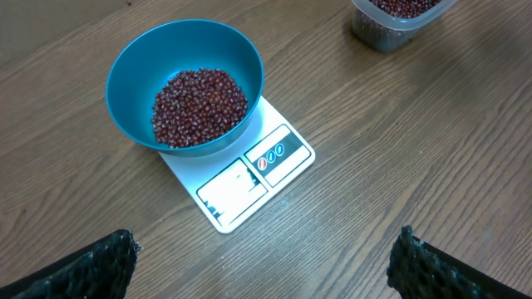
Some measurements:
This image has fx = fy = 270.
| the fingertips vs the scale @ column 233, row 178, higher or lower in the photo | Lower |
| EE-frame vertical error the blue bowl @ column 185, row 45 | Up: 0.04 m |
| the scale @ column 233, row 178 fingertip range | 0.24 m |
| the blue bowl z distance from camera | 0.34 m |
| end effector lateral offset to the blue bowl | Left: 0.10 m |
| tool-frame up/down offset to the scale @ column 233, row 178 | Down: 0.10 m |
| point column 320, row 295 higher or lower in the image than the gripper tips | Lower |
